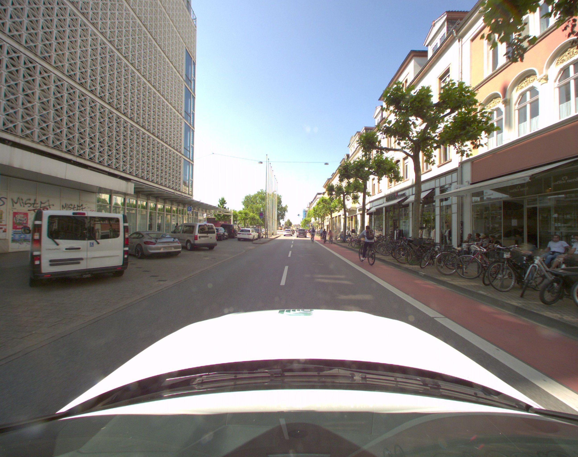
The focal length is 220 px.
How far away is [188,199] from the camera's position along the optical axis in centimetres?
2272

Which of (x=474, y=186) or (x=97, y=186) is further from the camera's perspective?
(x=97, y=186)

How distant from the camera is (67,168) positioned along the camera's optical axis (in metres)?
10.4

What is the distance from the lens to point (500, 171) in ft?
35.7

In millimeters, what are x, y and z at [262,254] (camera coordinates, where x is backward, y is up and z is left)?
(-13543, -1683, 1895)

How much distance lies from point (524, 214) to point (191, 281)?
17992mm

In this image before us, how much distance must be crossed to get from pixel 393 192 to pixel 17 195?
88.3 ft

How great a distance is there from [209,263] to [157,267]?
2037 mm

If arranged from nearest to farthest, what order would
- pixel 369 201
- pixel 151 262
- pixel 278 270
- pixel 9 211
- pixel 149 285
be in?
pixel 149 285, pixel 278 270, pixel 151 262, pixel 9 211, pixel 369 201

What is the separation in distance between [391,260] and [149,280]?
9.89m

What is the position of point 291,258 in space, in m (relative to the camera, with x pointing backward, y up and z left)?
(-11.34, -1.61, 0.10)

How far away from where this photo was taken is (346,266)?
924 cm

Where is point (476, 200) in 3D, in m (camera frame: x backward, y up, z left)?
(-12.58, 1.51, -10.68)

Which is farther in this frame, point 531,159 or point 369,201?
point 369,201

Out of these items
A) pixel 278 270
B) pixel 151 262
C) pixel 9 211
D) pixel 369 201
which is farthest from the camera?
pixel 369 201

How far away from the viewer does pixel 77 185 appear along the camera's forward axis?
1350cm

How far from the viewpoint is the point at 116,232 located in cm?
612

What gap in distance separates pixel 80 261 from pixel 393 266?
416 inches

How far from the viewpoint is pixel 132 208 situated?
60.8 ft

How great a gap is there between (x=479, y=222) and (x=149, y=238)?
696 inches

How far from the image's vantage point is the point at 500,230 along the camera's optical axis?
13.0m

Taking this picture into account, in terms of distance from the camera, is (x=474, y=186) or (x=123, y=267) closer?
(x=123, y=267)

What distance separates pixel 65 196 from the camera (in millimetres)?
12771
